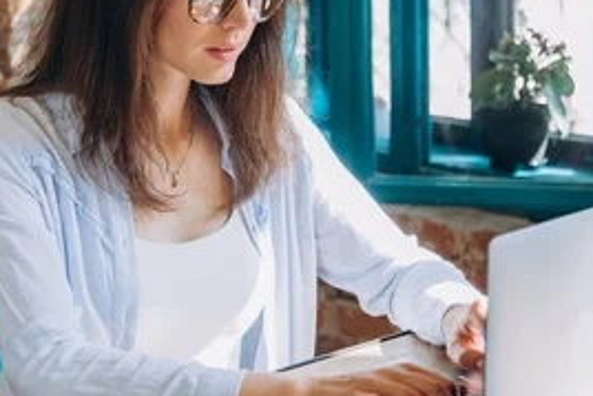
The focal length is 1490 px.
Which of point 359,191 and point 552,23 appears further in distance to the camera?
point 552,23

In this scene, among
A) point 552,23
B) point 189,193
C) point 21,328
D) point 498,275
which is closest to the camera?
point 498,275

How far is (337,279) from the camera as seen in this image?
2.33 meters

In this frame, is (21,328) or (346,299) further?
(346,299)

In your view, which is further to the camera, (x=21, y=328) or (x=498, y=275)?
(x=21, y=328)

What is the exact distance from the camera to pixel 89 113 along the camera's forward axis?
2067 mm

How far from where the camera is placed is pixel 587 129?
11.3 ft

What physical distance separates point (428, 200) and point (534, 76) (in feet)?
1.31

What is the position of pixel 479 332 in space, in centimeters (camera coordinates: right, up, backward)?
(24, -17, -194)

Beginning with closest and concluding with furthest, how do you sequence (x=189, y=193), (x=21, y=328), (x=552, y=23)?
(x=21, y=328)
(x=189, y=193)
(x=552, y=23)

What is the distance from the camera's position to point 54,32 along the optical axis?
7.04ft

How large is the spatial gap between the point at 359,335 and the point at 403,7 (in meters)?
0.85

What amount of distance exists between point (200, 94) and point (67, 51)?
0.89ft

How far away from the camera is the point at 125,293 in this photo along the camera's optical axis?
6.69 ft

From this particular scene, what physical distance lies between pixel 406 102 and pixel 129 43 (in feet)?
5.47

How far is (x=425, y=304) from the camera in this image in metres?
2.08

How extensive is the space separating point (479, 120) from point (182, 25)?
1.64m

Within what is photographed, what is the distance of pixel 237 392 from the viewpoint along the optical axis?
168cm

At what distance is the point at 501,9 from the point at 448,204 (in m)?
0.48

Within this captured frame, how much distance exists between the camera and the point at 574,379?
1.54m

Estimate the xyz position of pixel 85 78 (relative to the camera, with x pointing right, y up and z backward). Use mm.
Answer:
(-297, 168, -2085)

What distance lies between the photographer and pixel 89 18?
2.10 meters

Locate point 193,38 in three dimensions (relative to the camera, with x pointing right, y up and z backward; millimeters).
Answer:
(-144, 223, -2071)
